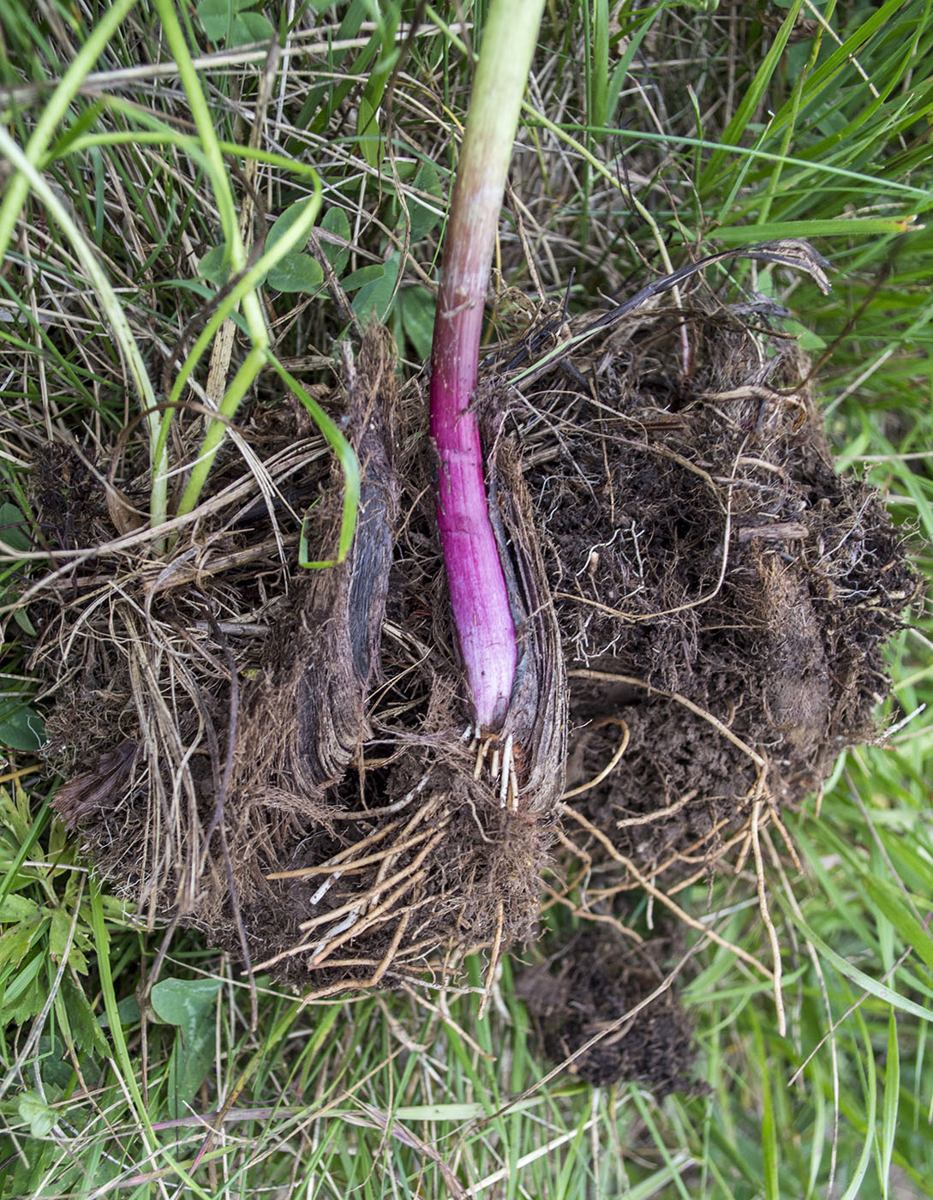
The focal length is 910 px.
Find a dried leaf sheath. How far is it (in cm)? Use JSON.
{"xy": [331, 615], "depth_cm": 18.6}
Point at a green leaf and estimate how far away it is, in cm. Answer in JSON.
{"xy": [189, 1035], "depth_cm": 22.8}
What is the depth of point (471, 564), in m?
0.194
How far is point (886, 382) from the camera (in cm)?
27.6
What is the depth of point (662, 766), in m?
0.225
